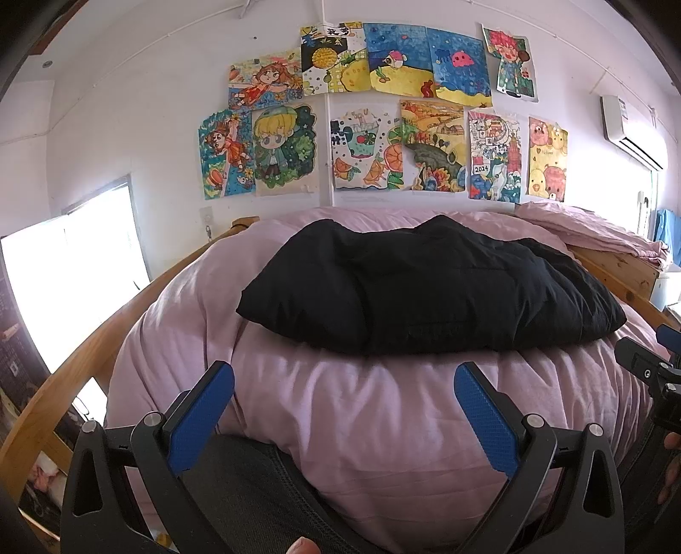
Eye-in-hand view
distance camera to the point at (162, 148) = 85.6 cm.
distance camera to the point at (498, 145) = 80.7 cm.
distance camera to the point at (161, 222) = 101.8 cm.
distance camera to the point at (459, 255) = 28.7 cm.
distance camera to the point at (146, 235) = 105.0 cm.
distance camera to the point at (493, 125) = 77.3 cm.
